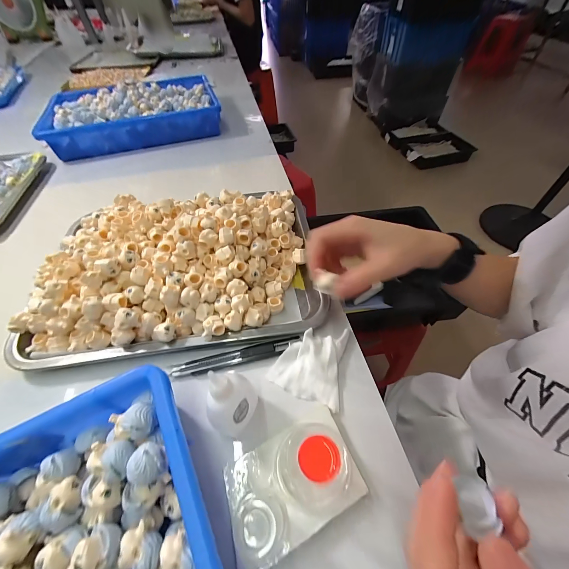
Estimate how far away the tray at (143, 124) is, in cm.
61.6
